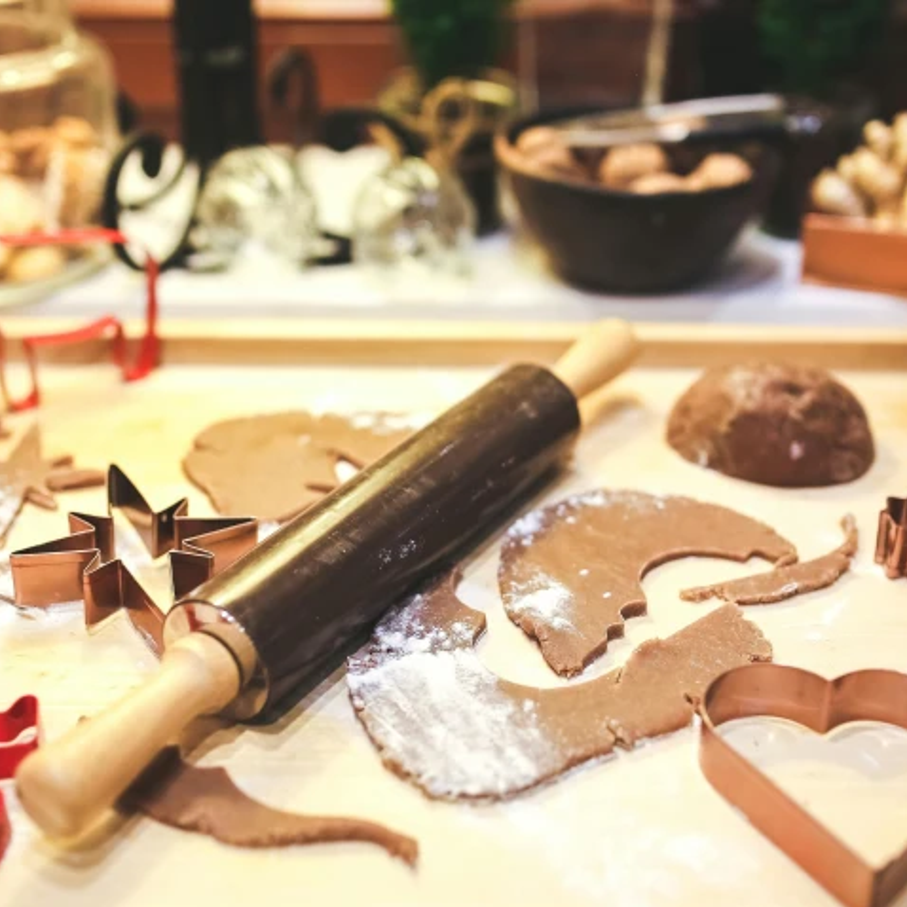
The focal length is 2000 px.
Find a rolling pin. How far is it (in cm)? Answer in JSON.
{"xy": [329, 577], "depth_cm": 76.7}
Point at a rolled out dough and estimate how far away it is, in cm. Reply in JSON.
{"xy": [520, 720], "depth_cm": 75.2}
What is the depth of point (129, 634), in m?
0.807
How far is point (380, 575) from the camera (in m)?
0.789
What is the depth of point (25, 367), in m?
1.027
